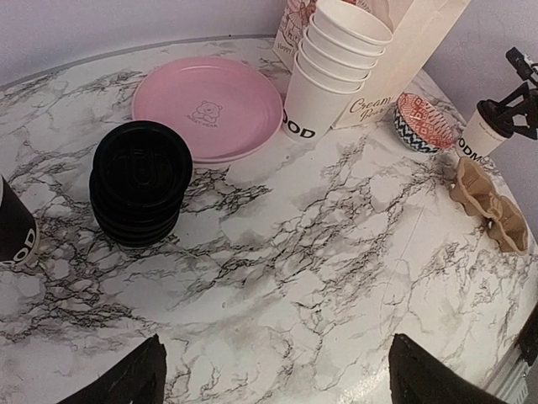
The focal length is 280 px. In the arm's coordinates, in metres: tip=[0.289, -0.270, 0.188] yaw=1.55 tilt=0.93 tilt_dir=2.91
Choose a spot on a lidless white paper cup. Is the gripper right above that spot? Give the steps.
Lidless white paper cup: pixel (313, 105)
Spot straight below the gripper: (227, 345)
Error right in the image ≈ 0.078 m
Error up in the image ≈ 0.257 m
Image right, in the arm's axes = (cos(yaw), sin(yaw)) = (cos(1.55), sin(1.55)) = (0.021, 1.000)
Image up, in the arm's axes = (-sin(yaw), cos(yaw)) = (-1.000, 0.021)
Move = error right × image right + error up × image up = 0.078 × (0.021, 1.000) + 0.257 × (-1.000, 0.021) = (-0.255, 0.083) m
Goal = tip + move = (0.289, -0.270) + (-0.255, 0.083) = (0.034, -0.187) m
Length of the move = √((-0.255)² + 0.083²) = 0.268 m
Lined up (within 0.02 m)? 0.268 ≥ 0.02, so no
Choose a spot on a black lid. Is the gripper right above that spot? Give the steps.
Black lid: pixel (143, 160)
Spot straight below the gripper: (227, 345)
Error right in the image ≈ -0.094 m
Error up in the image ≈ 0.155 m
Image right, in the arm's axes = (cos(yaw), sin(yaw)) = (cos(1.55), sin(1.55)) = (0.021, 1.000)
Image up, in the arm's axes = (-sin(yaw), cos(yaw)) = (-1.000, 0.021)
Move = error right × image right + error up × image up = -0.094 × (0.021, 1.000) + 0.155 × (-1.000, 0.021) = (-0.157, -0.091) m
Goal = tip + move = (0.289, -0.270) + (-0.157, -0.091) = (0.132, -0.361) m
Length of the move = √((-0.157)² + (-0.091)²) = 0.181 m
Lined up (within 0.02 m)? 0.181 ≥ 0.02, so no
